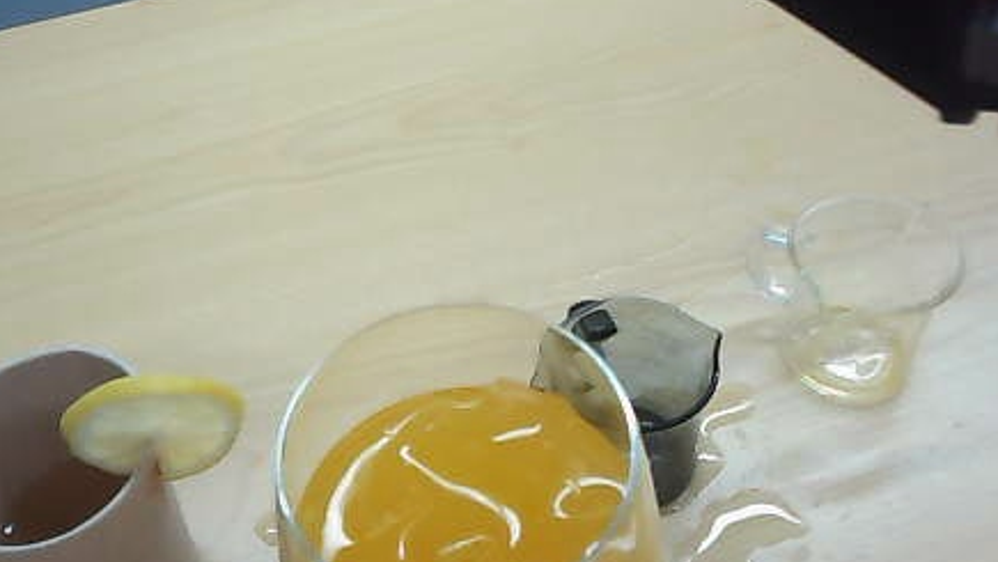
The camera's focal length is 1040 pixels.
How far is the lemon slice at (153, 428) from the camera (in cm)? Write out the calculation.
True size ≈ 5.4 cm
Opposite edges: (60, 428), (242, 428)
Size in pixels = 242 - 60 = 182 px
Distance = focal length · true size / size in pixels = 1040 · 5.4 / 182 = 30.9 cm
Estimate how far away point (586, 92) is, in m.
0.563
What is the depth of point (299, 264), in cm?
50.0
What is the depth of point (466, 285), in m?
0.478
